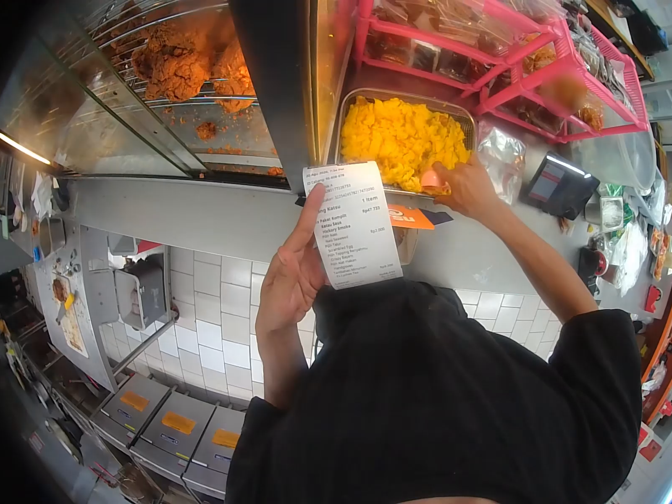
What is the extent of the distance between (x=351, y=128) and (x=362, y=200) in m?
0.29

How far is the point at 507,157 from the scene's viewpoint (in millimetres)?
504

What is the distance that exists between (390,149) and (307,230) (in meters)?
0.32

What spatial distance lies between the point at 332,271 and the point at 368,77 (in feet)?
1.69

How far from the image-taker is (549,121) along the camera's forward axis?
17.06 inches

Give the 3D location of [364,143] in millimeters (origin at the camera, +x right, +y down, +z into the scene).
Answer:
(53, -215, 477)

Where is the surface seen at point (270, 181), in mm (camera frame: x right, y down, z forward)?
(-117, -123, 433)

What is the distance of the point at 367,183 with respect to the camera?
0.821 ft

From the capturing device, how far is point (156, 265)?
4.341 feet

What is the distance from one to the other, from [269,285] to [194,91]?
0.24 m

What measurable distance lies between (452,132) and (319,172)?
37.9 centimetres

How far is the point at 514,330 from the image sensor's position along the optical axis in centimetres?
145.6

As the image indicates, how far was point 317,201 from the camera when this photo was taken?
9.86 inches

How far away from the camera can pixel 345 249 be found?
0.876 ft

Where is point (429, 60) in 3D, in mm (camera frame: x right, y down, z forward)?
(202, -447, 451)

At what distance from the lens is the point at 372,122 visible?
472mm

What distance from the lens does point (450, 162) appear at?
1.589 ft
